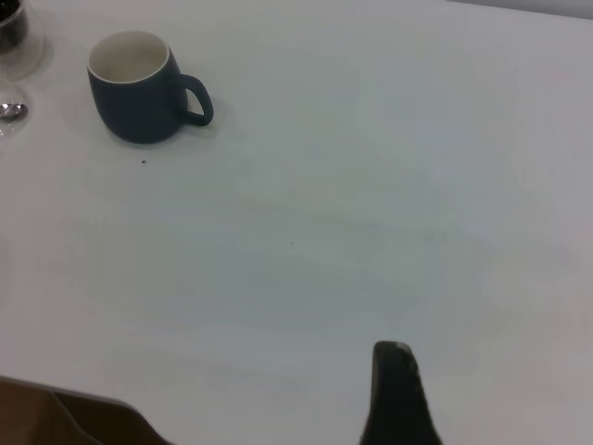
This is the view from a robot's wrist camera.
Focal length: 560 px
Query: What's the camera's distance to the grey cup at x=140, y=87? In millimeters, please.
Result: Around 537mm.
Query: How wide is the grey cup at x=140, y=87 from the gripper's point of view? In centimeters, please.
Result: Maybe 9.1cm.
